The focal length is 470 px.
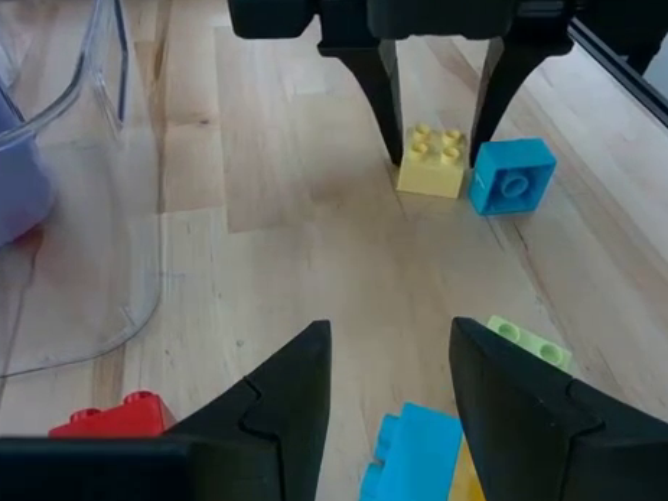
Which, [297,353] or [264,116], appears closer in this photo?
[297,353]

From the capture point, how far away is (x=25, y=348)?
0.624ft

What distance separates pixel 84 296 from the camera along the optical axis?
20.6 cm

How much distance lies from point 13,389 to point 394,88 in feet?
0.682

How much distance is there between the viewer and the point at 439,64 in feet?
1.086

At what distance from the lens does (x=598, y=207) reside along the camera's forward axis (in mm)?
241

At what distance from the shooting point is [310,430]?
0.078 metres

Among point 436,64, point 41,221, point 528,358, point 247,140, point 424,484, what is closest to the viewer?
point 528,358

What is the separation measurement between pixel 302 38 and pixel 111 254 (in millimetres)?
224

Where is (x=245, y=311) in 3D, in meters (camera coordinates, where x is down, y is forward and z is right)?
(0.026, 0.201, -0.037)

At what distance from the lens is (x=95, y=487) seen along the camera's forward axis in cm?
3.6

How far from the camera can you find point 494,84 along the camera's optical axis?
0.696ft

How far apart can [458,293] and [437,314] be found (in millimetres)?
15

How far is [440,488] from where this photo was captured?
12.7 cm

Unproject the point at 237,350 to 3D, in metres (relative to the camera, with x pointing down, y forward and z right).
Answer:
(0.040, 0.189, -0.039)

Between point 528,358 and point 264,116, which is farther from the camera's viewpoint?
point 264,116

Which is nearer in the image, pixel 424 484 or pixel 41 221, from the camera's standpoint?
pixel 424 484

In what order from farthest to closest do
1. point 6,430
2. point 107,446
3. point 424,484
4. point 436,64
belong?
point 436,64, point 6,430, point 424,484, point 107,446

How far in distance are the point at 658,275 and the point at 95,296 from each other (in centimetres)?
25.6

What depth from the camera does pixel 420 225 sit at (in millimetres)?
232

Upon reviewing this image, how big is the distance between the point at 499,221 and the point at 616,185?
0.253 feet

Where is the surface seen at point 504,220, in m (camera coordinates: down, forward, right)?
(-0.015, 0.235, 0.087)

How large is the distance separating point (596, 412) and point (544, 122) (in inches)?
10.52
